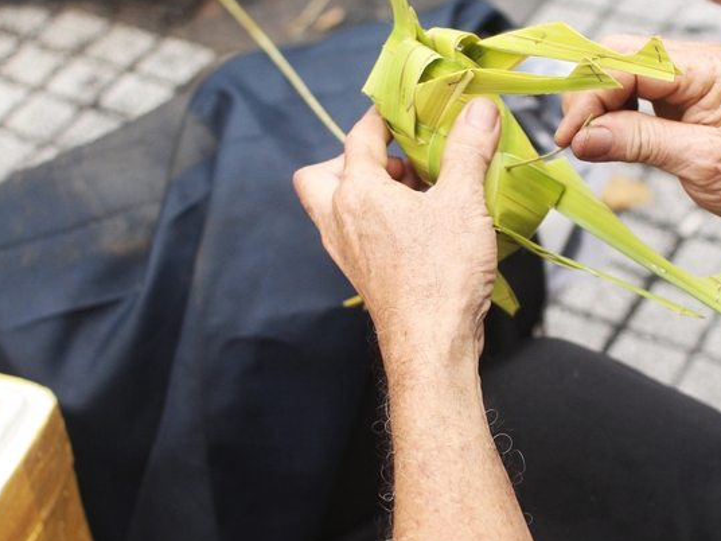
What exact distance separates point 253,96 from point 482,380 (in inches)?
25.8

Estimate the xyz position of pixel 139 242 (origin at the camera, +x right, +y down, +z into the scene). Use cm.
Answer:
(-37, -5, 192)

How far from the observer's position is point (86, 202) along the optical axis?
1.97 meters

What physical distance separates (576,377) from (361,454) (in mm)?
412

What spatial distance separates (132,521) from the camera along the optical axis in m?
1.94

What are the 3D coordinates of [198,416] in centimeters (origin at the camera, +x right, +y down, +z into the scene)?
(-26, 24, 185)

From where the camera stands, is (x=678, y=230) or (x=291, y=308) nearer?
(x=291, y=308)

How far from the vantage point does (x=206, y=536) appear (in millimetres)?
1901

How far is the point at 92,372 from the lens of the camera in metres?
1.86

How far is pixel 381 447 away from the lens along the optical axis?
2.02 metres

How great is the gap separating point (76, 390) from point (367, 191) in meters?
0.62

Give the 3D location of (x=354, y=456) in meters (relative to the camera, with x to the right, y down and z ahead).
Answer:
(-0.01, 0.33, 2.01)

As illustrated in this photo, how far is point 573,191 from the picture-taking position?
172cm

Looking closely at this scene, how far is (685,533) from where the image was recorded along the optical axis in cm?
168

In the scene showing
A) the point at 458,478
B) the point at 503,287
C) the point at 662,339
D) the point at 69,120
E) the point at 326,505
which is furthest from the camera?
the point at 69,120

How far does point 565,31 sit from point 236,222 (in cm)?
64

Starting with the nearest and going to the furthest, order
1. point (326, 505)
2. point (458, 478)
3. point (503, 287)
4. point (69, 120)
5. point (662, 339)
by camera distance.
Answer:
point (458, 478) → point (503, 287) → point (326, 505) → point (662, 339) → point (69, 120)

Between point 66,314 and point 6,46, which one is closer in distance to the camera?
point 66,314

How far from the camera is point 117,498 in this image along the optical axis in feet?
6.48

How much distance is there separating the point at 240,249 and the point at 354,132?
0.31 meters

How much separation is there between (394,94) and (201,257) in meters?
0.45

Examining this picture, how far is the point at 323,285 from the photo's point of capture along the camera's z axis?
1873 millimetres

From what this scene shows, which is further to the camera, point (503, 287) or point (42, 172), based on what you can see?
point (42, 172)
